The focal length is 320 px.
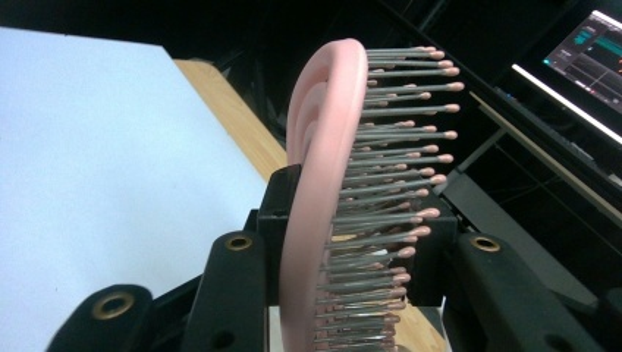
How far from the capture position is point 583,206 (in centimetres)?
127.9

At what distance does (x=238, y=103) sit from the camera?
1.733 feet

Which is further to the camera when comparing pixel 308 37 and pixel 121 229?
pixel 308 37

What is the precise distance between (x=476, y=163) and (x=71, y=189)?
156.6 centimetres

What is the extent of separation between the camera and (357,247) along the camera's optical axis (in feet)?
0.256

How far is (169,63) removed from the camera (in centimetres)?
47.0

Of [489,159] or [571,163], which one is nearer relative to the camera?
[571,163]

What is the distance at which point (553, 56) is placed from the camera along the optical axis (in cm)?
122.2

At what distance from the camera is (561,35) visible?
1195 mm

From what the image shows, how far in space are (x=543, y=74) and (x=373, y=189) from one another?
1534 millimetres

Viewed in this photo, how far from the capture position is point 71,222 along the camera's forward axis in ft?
0.824

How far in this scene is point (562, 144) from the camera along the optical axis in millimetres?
805

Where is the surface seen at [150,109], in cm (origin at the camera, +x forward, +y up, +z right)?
(38.4, 8.0, -19.3)

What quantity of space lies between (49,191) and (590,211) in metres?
1.682

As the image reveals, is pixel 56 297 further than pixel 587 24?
No

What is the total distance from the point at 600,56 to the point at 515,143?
399 millimetres

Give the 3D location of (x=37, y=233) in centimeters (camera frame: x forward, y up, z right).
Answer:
(23.4, -4.3, -20.2)

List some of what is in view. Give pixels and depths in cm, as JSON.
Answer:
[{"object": "pink hairbrush", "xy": [323, 167], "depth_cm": 6.5}, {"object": "lit screen", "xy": [587, 50], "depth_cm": 116.7}]
